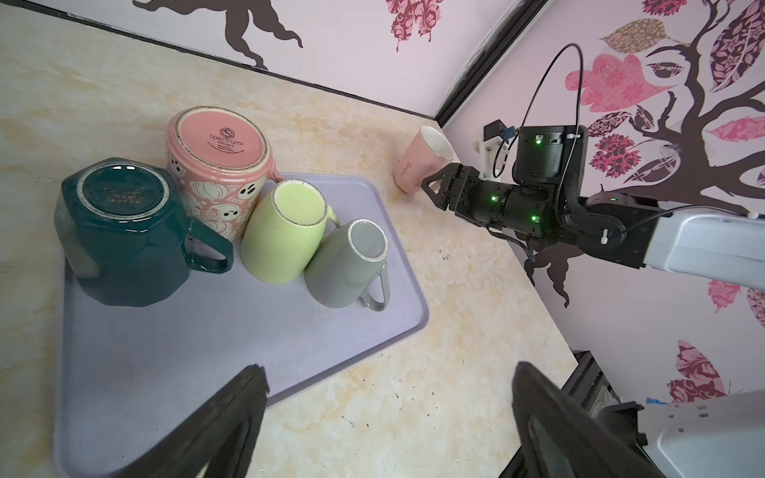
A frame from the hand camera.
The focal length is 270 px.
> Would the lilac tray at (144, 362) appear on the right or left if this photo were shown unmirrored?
left
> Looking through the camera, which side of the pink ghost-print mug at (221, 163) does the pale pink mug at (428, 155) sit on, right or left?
right
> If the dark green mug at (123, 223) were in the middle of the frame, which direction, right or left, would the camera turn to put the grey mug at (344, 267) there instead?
right
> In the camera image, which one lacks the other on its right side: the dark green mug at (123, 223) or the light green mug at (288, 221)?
the light green mug
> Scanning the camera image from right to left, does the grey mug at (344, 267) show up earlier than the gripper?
no
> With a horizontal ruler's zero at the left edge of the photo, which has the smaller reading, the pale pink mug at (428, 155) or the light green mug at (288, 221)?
the light green mug
